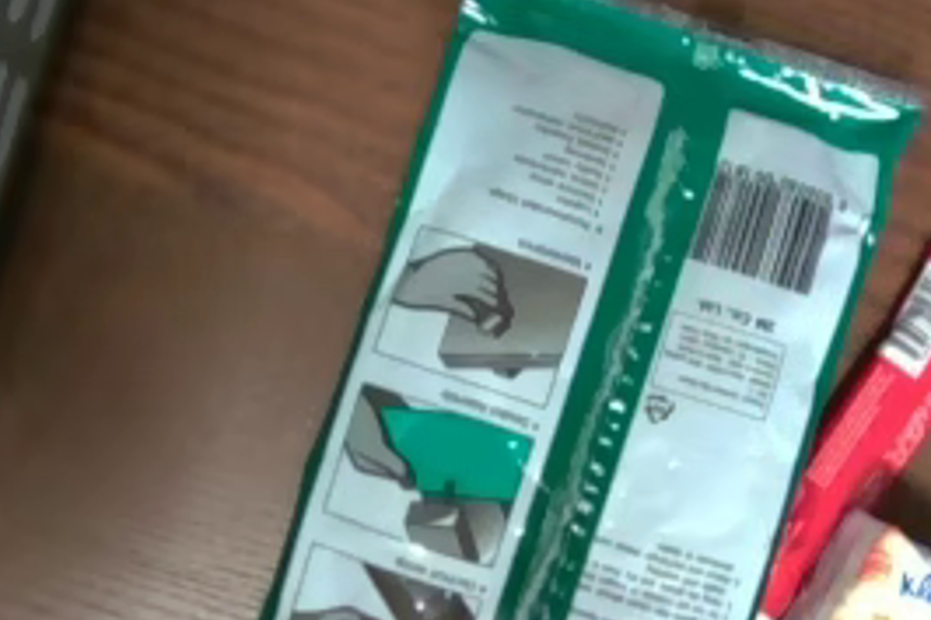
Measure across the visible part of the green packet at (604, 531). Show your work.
Physical size: about 13.2 cm
Opposite edges: (319, 438), (761, 582)
Size in pixels = sqrt((761 - 319)^2 + (582 - 438)^2) = 465 px
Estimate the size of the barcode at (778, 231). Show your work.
Physical size: about 3.5 cm
Opposite edges: (707, 208), (824, 246)
Size in pixels = sqrt((824 - 707)^2 + (246 - 208)^2) = 123 px
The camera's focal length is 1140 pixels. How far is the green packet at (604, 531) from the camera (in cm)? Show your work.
Distance = focal length * physical size / size in pixels = 1140 * 13.2 / 465 = 32.4 cm
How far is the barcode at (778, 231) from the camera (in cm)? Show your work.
Distance = focal length * physical size / size in pixels = 1140 * 3.5 / 123 = 32.4 cm
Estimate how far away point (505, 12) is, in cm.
33.1
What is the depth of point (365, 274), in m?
0.337
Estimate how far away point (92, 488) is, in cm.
33.0
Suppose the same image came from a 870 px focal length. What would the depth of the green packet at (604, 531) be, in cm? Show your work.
Distance = focal length * physical size / size in pixels = 870 * 13.2 / 465 = 24.7 cm
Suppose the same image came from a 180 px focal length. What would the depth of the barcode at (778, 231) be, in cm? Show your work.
Distance = focal length * physical size / size in pixels = 180 * 3.5 / 123 = 5.1 cm
